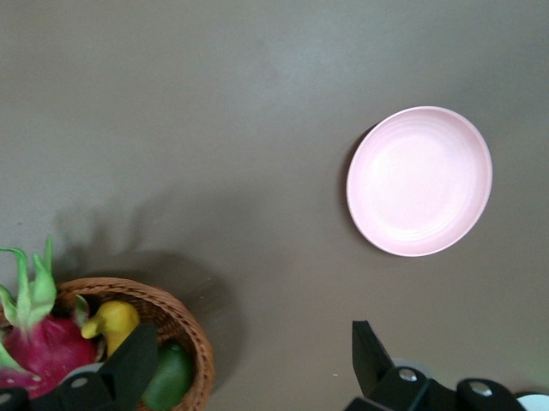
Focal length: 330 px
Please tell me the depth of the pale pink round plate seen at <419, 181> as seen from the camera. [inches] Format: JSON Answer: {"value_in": 17.6}
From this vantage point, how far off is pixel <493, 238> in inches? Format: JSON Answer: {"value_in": 18.9}
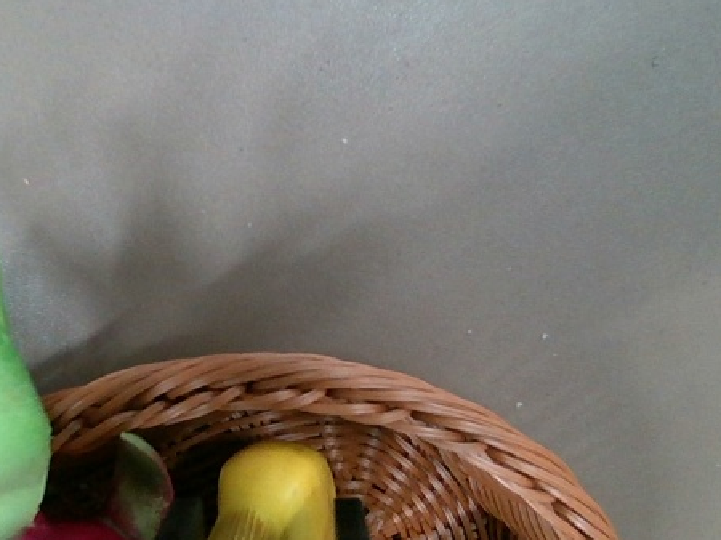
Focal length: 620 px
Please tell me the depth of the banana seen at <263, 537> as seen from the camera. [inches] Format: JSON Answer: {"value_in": 5.4}
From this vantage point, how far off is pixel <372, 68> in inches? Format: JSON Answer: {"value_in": 8.3}
